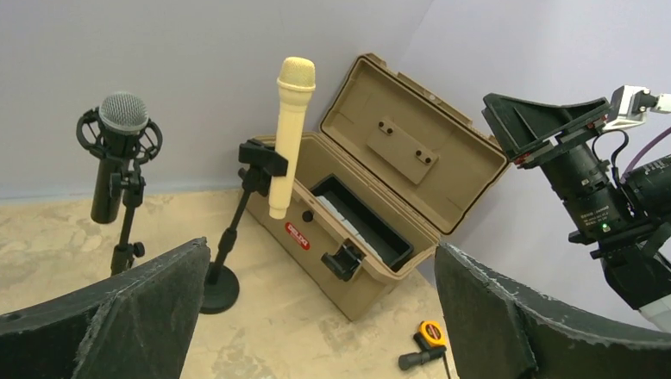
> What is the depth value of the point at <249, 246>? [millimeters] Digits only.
809
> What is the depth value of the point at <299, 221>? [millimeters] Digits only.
782
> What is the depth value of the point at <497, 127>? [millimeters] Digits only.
429
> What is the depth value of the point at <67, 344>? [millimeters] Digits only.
70
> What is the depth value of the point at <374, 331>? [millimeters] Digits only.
771
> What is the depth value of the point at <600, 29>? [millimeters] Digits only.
707
